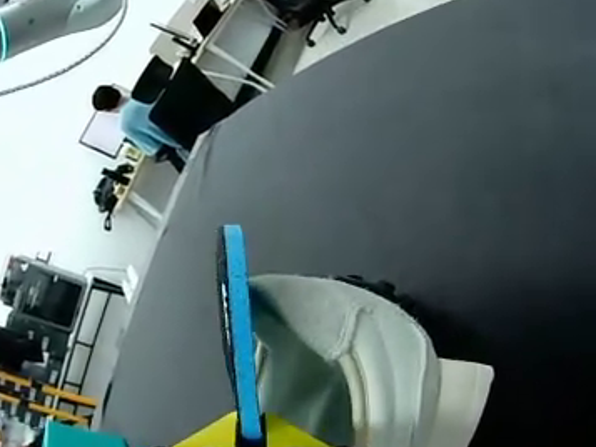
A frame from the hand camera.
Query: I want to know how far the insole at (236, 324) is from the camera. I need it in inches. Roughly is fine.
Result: 4
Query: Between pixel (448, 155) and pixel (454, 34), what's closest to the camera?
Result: pixel (448, 155)
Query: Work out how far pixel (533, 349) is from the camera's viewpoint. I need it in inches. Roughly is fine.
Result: 5
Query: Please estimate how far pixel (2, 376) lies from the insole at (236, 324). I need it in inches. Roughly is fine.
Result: 95
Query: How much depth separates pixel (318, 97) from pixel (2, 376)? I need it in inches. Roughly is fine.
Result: 40
